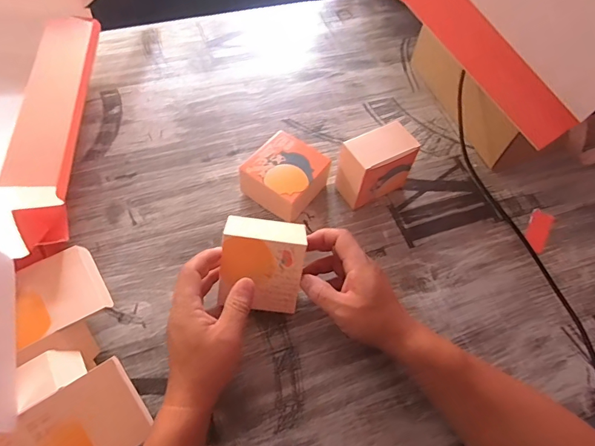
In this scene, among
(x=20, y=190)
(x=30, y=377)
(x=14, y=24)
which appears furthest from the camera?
(x=14, y=24)

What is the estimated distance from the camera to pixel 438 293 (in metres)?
0.498

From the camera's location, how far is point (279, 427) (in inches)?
16.25

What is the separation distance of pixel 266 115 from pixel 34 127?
311 mm

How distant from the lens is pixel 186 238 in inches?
20.34

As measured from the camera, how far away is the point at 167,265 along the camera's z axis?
0.495 m

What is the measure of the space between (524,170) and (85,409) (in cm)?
64.6

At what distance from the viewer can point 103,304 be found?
16.90 inches

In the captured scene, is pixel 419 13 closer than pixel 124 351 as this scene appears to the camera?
No

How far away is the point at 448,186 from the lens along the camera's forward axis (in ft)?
1.924

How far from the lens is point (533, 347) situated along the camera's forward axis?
1.544 ft

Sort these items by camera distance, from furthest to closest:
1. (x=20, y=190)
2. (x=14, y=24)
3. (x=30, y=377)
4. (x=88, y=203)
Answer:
1. (x=14, y=24)
2. (x=88, y=203)
3. (x=20, y=190)
4. (x=30, y=377)

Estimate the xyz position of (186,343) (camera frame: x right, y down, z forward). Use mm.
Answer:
(-97, 105, 351)

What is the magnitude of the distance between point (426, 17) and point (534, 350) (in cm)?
44.6

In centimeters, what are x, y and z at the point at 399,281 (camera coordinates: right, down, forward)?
(12.7, 7.2, 50.3)

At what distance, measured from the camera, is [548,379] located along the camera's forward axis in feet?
1.496

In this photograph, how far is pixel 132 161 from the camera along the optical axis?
57.5 centimetres

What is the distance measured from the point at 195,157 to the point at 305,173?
0.177 metres

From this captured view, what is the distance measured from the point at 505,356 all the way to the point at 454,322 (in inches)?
2.54

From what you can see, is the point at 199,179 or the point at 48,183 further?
the point at 199,179

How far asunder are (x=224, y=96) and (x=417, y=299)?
1.399 feet

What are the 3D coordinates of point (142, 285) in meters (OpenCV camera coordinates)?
(-0.183, 0.074, 0.480)

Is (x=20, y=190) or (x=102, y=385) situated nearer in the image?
(x=102, y=385)
